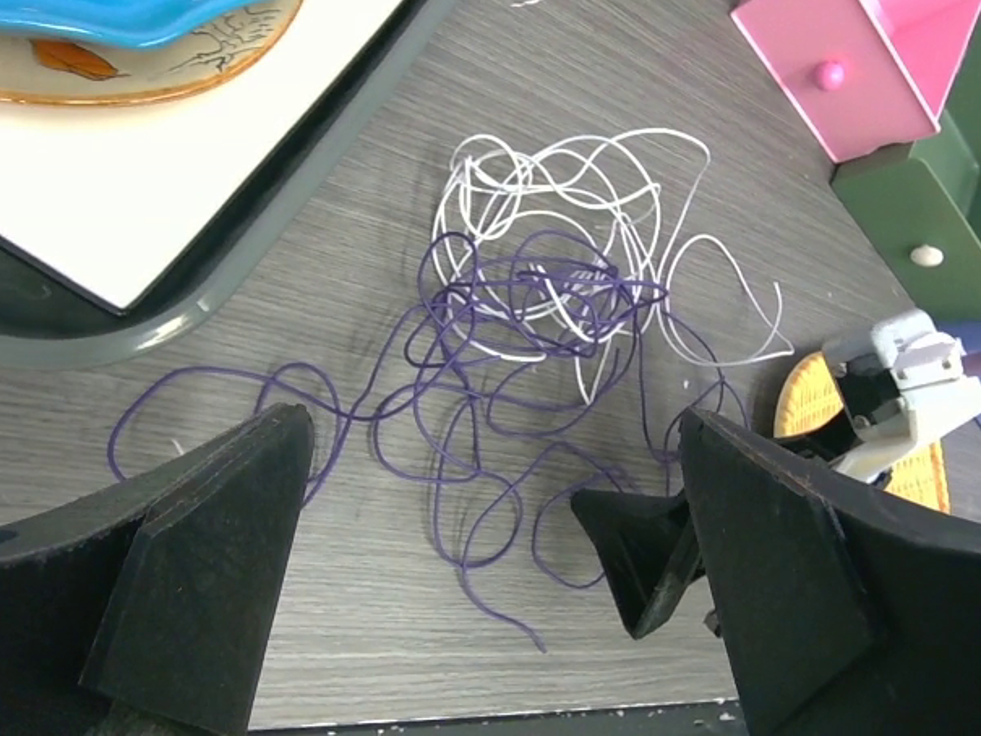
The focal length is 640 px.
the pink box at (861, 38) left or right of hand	Right
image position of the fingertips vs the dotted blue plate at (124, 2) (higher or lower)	Lower
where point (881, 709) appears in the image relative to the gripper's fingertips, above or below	Below
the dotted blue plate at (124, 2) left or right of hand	Left
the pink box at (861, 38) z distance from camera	40.6 centimetres
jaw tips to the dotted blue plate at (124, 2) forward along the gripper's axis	11.9 centimetres
